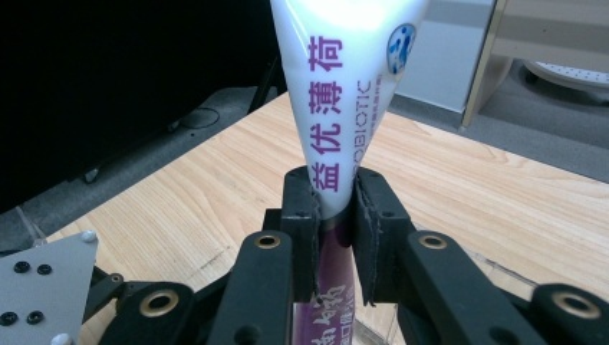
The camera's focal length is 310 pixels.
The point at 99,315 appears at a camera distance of 23.0 centimetres.
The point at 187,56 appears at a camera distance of 134.6 centimetres.
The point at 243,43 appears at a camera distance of 152.6 centimetres.
